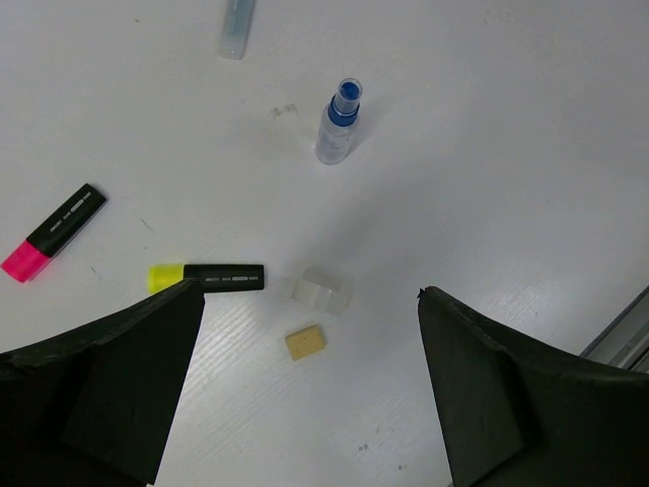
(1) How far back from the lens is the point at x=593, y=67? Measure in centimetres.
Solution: 43.6 centimetres
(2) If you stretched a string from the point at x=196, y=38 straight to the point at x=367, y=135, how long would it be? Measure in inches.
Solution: 7.9 inches
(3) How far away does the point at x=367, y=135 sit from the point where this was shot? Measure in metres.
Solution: 0.406 metres
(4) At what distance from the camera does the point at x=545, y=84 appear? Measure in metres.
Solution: 0.429 metres
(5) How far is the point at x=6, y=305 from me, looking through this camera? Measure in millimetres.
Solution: 361 millimetres
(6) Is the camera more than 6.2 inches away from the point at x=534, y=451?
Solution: no
